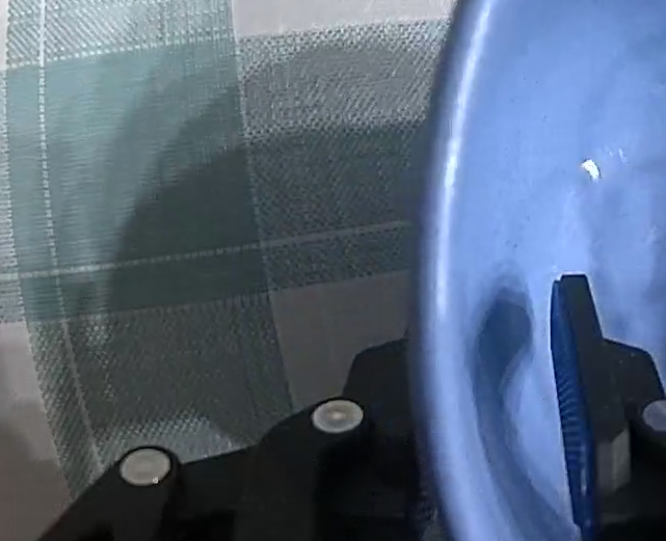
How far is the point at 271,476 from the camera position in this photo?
75 mm

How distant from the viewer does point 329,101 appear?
0.576ft

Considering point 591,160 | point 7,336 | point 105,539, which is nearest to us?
point 105,539

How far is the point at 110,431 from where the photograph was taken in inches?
6.70

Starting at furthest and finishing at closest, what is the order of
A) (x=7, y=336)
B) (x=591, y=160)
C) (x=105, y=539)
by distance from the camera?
(x=7, y=336), (x=591, y=160), (x=105, y=539)

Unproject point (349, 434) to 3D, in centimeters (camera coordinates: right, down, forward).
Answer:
(0.1, 2.1, 8.1)

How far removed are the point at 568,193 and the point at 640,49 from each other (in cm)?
3.4

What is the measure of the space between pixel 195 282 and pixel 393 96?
77mm

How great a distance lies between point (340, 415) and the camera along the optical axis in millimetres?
85

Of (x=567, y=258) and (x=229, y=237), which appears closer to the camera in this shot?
(x=567, y=258)

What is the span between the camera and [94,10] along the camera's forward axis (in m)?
0.169

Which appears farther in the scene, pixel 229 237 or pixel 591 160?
pixel 229 237

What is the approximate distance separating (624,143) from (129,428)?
147 mm

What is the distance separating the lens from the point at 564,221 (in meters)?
0.124

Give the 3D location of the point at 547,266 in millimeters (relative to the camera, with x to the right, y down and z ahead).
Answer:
(43, 0, 124)

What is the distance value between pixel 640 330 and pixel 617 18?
2.80 inches

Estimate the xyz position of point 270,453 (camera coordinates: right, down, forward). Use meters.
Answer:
(-0.009, 0.023, 0.079)

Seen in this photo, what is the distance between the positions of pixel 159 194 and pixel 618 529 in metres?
0.141

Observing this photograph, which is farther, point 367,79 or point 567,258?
point 367,79

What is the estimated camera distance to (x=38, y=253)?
169 millimetres

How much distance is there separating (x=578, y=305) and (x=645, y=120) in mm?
53

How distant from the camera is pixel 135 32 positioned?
0.559 feet

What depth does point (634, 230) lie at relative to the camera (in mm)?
129
